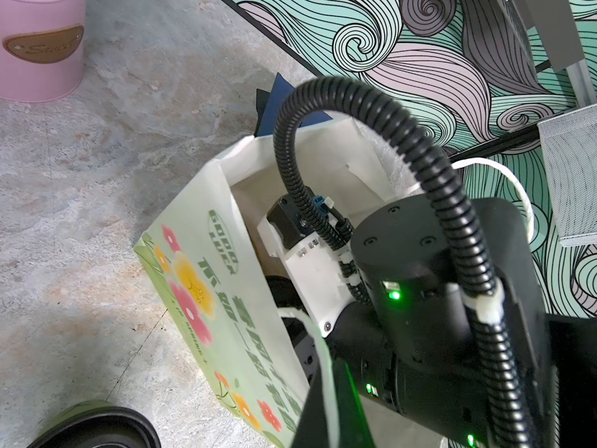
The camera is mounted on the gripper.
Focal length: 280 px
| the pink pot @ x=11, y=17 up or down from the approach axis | up |
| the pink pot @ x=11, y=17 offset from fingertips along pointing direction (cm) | 18 |
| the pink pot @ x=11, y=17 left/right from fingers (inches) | 9 to the left |
